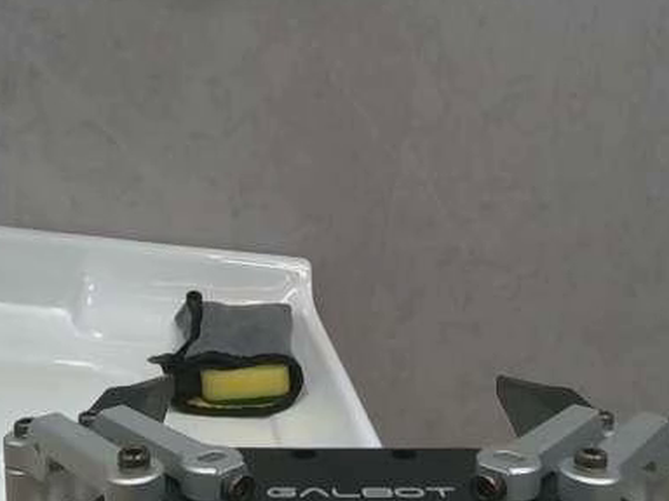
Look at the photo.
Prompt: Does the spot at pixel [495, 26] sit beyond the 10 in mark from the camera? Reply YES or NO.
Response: YES

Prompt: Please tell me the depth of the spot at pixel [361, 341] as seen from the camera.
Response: about 75.5 cm

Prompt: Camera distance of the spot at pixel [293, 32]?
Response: about 64.2 cm

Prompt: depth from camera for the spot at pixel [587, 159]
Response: about 75.0 cm

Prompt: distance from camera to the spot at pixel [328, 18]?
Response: about 64.5 cm

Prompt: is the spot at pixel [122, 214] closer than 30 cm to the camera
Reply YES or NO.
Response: NO

